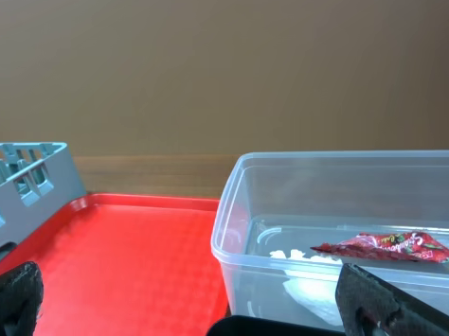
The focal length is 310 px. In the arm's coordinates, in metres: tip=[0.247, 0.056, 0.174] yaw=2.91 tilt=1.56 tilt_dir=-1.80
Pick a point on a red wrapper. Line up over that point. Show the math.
Red wrapper: pixel (414, 246)
Spot straight below the gripper: below the picture
Offset right in the picture ≈ 0.209 m
Offset up in the picture ≈ 0.180 m
Picture right, in the arm's axes = (cos(yaw), sin(yaw)) = (cos(2.91), sin(2.91)) = (-0.973, 0.230)
Picture up, in the arm's axes = (-sin(yaw), cos(yaw)) = (-0.230, -0.973)
Move = offset right · picture right + offset up · picture up = 0.209 · (-0.973, 0.230) + 0.180 · (-0.230, -0.973) = (-0.245, -0.127) m
New position = tip + move = (0.247, 0.056) + (-0.245, -0.127) = (0.002, -0.071) m
Length of the move = √((-0.245)² + (-0.127)²) = 0.276 m
Already lined up (within 0.02 m)? 0.276 ≥ 0.02, so no
